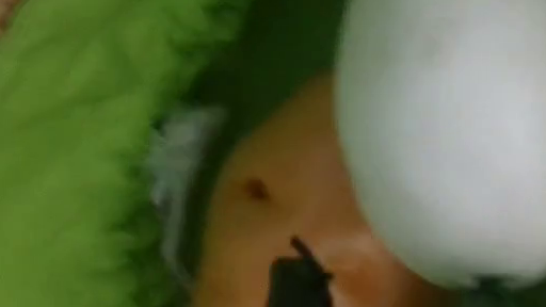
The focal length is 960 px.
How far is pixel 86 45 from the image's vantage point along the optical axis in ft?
0.741

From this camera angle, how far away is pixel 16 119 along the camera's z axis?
8.62 inches

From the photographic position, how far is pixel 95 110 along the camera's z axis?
0.804 feet

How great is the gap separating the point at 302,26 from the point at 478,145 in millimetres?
113

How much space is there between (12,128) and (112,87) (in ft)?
0.111

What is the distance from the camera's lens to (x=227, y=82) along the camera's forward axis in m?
0.276

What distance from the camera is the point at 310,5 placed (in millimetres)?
265

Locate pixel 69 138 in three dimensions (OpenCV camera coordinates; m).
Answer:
(-0.052, -0.004, 0.242)

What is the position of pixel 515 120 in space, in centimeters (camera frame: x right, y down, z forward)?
(4.0, -0.5, 16.1)

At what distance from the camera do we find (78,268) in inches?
10.01

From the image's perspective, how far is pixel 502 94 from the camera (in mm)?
161

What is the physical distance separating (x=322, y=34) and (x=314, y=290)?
167 mm

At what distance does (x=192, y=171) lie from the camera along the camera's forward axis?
0.909ft

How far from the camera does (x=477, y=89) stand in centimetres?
16.1

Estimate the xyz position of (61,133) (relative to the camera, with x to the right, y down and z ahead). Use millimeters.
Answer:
(-53, -5, 238)
